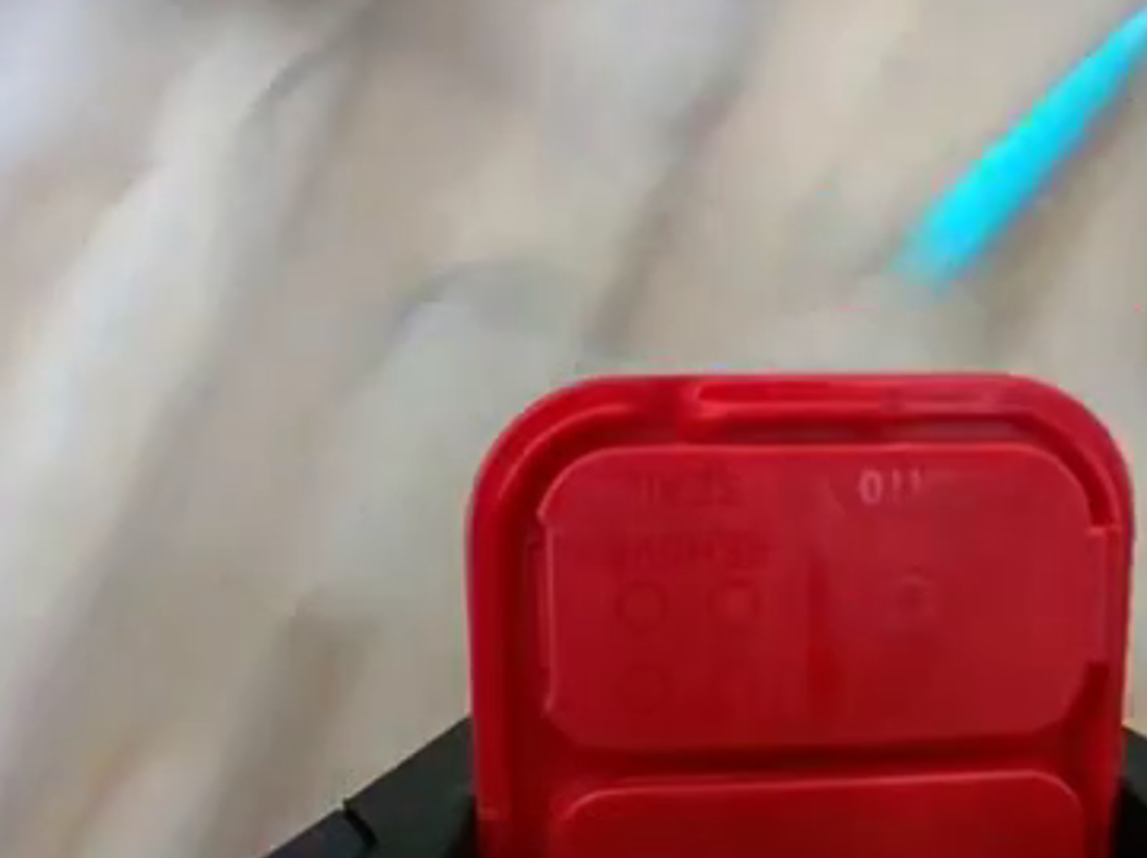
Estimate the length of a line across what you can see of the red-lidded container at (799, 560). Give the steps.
True size ~ 4.6 cm
Opposite edges: (478, 737), (1119, 737)
Size in pixels = 1119 - 478 = 641 px
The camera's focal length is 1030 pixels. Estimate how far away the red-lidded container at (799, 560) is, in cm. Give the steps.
Depth = focal length * true size / size in pixels = 1030 * 4.6 / 641 = 7.4 cm
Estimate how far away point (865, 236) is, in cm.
31.5
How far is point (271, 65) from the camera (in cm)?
29.4
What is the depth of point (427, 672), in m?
0.29
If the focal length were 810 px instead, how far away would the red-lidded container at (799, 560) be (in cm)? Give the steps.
Depth = focal length * true size / size in pixels = 810 * 4.6 / 641 = 5.8 cm
